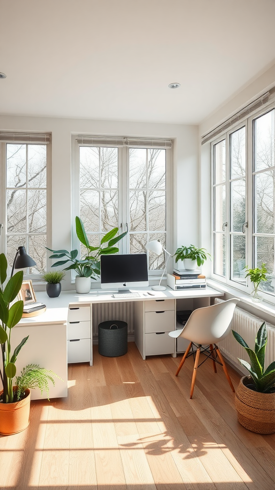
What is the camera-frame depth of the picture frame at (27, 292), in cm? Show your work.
Edges: (23, 280), (29, 304)
True span across the line of sight ≈ 21.8 cm
Apparent span = √((29 − 23)² + (304 − 280)²) = 25 px
Focal length ≈ 330 px
Depth = focal length × true span / apparent span = 330 × 21.8 / 25 = 287.8 cm
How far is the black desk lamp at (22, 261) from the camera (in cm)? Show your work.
Edges: (10, 276), (36, 263)
True span across the line of sight ≈ 23.2 cm
Apparent span = √((36 − 10)² + (276 − 263)²) = 29 px
Depth = focal length × true span / apparent span = 330 × 23.2 / 29 = 264.0 cm
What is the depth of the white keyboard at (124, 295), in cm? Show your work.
Edges: (112, 296), (139, 294)
True span across the line of sight ≈ 29.4 cm
Apparent span = √((139 − 112)² + (296 − 294)²) = 27 px
Depth = focal length × true span / apparent span = 330 × 29.4 / 27 = 359.3 cm
